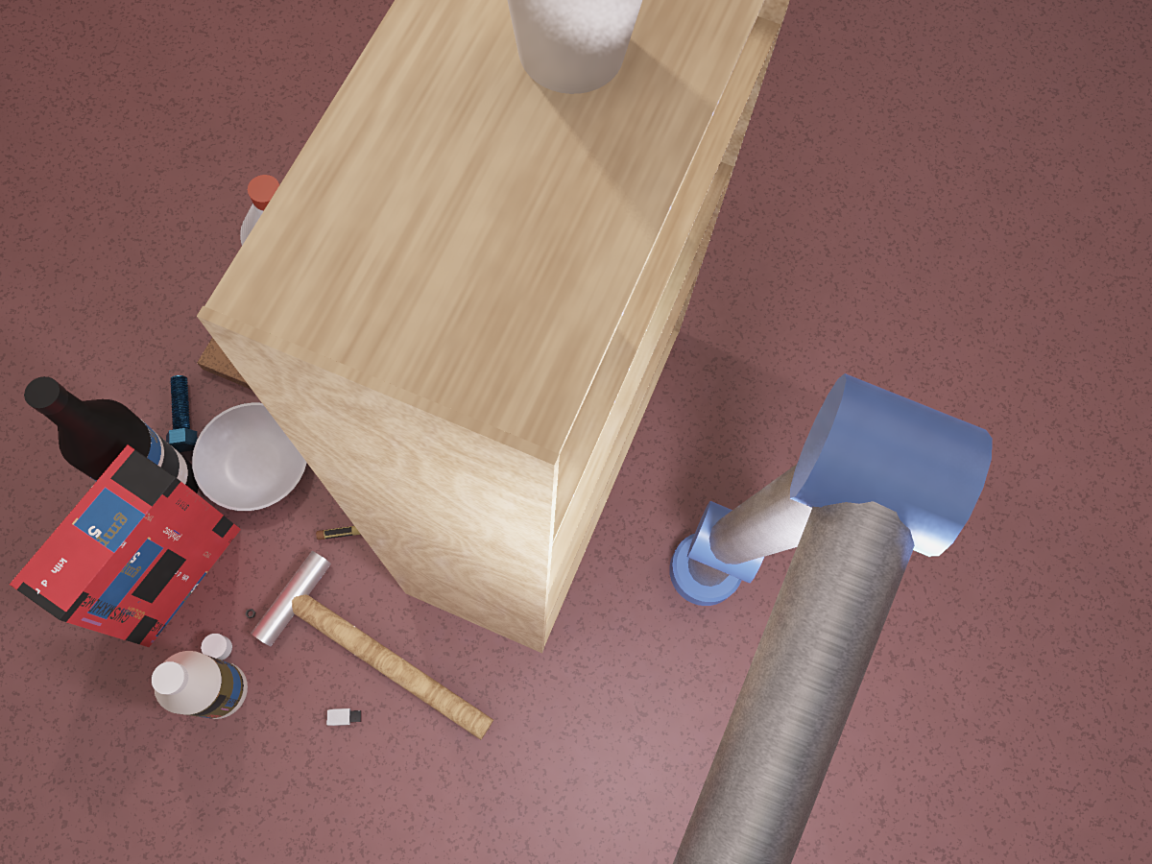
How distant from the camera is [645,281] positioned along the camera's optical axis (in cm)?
63.4

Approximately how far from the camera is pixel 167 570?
100.3 cm

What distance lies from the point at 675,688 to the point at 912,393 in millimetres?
477

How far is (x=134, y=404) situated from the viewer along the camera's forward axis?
115.9cm

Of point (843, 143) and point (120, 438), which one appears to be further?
point (843, 143)

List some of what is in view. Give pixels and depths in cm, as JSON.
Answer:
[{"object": "hammer", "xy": [362, 645], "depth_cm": 105.2}, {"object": "plug", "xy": [343, 716], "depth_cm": 104.4}]

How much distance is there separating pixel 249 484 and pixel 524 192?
0.790 m

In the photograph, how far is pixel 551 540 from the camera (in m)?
0.554

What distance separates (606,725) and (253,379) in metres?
0.704

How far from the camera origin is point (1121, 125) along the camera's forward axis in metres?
1.353

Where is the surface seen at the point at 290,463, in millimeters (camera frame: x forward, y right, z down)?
(1136, -338, 37)

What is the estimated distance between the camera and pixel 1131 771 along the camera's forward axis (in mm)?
1066

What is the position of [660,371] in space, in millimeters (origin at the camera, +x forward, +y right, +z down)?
(1195, 106, -76)

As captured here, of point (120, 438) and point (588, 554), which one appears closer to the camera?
point (120, 438)

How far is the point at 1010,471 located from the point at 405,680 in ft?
2.502

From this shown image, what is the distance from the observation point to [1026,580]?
1.132 m

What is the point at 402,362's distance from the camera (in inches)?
16.39
